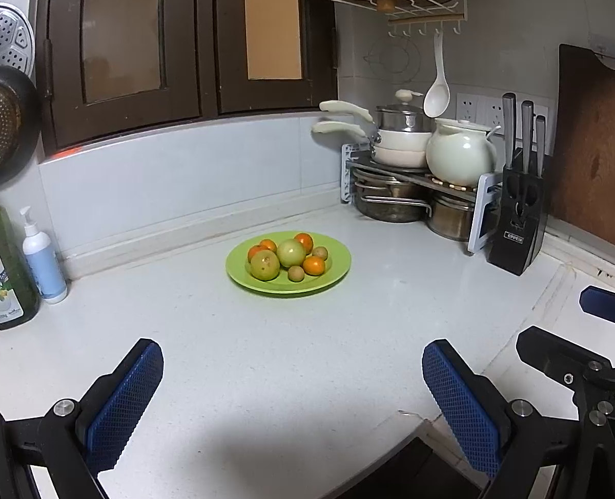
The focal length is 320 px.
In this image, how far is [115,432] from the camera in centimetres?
6.7

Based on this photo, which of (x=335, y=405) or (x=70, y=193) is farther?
(x=70, y=193)

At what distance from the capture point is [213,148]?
62.4cm

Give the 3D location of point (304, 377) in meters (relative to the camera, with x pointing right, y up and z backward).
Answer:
(-0.003, -0.146, -0.340)

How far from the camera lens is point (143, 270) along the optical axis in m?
0.55

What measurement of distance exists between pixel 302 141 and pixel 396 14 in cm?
43.3

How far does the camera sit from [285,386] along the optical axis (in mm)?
328

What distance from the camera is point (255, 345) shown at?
38.7 cm

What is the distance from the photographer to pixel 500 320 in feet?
1.34

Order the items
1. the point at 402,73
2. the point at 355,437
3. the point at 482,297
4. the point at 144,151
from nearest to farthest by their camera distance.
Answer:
the point at 355,437 < the point at 482,297 < the point at 144,151 < the point at 402,73

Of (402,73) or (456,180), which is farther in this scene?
(402,73)

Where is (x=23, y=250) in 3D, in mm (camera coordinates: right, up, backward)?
(-495, 0, -385)

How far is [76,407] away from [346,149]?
0.80 m

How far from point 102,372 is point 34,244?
10.77 inches

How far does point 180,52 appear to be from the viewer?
54.9 cm

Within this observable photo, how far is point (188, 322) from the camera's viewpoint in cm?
42.6

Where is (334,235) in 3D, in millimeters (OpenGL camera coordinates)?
(60, 30, -684)

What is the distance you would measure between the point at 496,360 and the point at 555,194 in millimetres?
439

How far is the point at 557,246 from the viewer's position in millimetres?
568

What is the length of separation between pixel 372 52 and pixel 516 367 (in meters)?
0.78

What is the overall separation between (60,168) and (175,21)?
39.7 cm

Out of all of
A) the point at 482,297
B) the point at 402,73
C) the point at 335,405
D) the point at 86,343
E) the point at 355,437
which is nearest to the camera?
the point at 355,437

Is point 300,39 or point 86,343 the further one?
point 300,39
